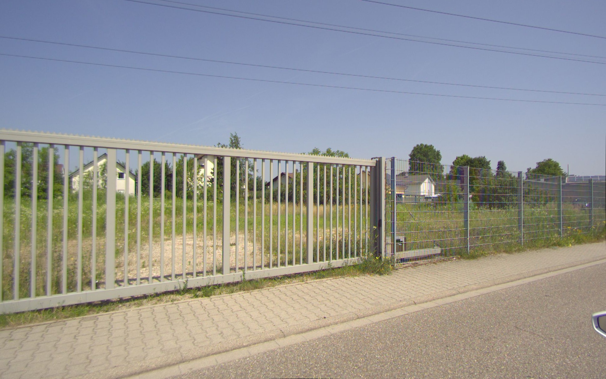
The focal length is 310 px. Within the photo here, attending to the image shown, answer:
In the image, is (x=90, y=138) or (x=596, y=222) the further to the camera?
(x=596, y=222)

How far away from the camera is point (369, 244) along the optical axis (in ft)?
20.1

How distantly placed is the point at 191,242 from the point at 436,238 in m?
6.86

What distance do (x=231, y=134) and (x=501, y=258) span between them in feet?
149

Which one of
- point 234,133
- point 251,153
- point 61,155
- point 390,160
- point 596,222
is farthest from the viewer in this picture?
point 234,133

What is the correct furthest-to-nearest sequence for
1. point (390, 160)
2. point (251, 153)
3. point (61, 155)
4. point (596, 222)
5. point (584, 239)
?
point (596, 222) → point (584, 239) → point (390, 160) → point (251, 153) → point (61, 155)

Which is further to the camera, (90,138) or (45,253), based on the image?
(45,253)

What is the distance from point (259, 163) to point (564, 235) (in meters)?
10.3

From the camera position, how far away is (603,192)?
1212 cm

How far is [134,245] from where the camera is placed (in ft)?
28.2

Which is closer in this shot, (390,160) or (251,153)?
(251,153)

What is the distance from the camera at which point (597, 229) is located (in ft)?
36.7

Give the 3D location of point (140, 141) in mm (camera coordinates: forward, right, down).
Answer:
(4113, -2174, -641)

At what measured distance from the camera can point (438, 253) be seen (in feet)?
23.3

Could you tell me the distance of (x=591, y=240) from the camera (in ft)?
32.5

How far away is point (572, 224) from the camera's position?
429 inches

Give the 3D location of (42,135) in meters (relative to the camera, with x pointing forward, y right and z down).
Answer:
(3.60, -3.04, -0.63)

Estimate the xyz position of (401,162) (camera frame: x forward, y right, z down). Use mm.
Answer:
(6246, 1935, -561)

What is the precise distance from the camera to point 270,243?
8.28 meters

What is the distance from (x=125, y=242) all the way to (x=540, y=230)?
1292cm

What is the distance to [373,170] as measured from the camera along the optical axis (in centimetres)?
618

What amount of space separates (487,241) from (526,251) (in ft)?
2.79

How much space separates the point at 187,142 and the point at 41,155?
163cm
